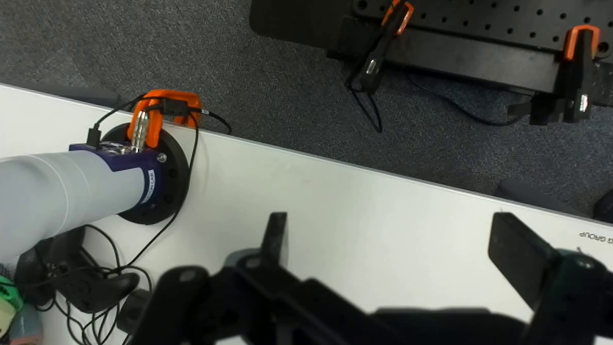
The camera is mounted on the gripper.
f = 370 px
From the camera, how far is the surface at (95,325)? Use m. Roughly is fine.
approximately 0.64 m
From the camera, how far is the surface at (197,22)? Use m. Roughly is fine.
approximately 1.38 m
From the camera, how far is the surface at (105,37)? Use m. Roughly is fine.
approximately 1.48 m
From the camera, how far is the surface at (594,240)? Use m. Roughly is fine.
approximately 0.47 m
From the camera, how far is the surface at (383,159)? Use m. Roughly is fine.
approximately 1.31 m
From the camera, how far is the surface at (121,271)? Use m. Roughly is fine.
approximately 0.63 m
